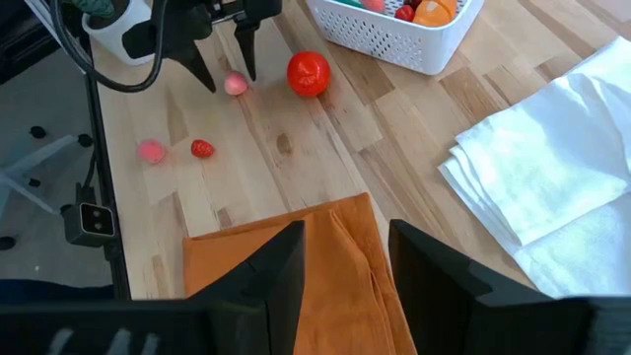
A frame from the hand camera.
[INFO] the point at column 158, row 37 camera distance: 0.322 m
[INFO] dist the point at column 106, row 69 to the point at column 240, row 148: 0.334 m
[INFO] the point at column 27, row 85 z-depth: 2.101 m
